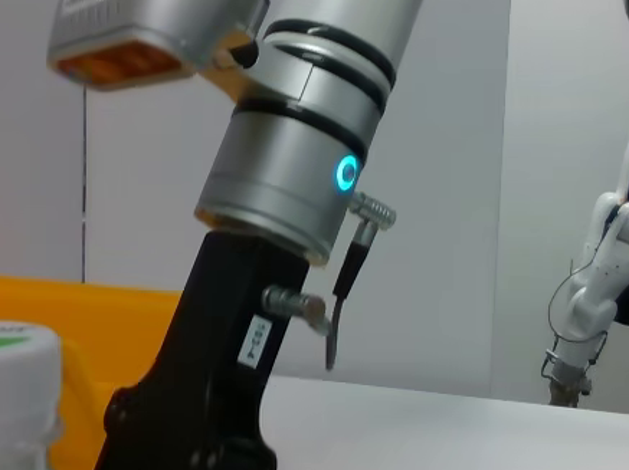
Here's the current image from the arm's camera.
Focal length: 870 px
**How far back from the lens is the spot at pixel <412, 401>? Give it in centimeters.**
72.5

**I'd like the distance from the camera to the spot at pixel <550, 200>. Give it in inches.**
97.2

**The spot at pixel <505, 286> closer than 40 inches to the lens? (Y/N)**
N.

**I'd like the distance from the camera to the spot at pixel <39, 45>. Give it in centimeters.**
76.8

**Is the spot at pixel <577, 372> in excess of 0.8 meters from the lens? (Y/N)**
Y.

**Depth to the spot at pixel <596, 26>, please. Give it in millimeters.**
2403

